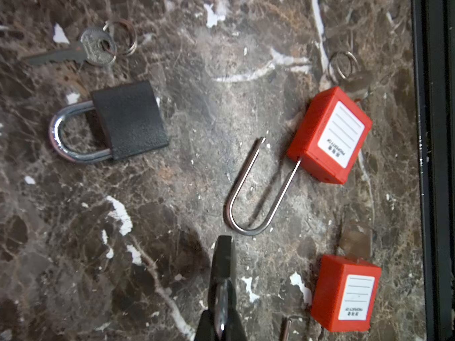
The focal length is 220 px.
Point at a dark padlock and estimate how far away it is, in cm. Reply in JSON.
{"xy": [125, 106], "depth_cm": 10.7}
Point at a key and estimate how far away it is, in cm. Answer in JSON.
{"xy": [94, 49], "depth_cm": 11.1}
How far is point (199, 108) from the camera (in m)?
0.131
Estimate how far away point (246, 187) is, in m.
0.145
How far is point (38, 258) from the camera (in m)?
0.110
